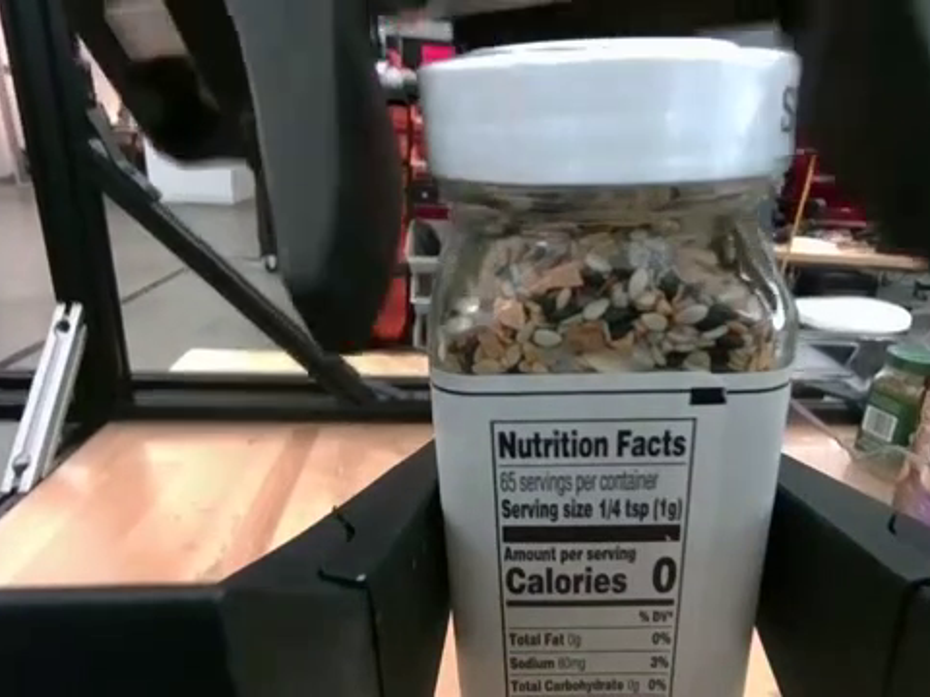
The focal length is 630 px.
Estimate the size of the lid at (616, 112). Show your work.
Physical span ≈ 3.9 cm
Opposite edges: (425, 112), (795, 112)
Span in the image = 795 - 425 = 370 px
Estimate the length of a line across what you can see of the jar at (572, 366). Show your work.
Physical span ≈ 3.9 cm
Opposite edges: (433, 366), (787, 366)
Span in the image = 787 - 433 = 354 px
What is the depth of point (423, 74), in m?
0.067
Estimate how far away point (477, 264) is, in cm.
6.9
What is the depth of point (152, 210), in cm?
49.8
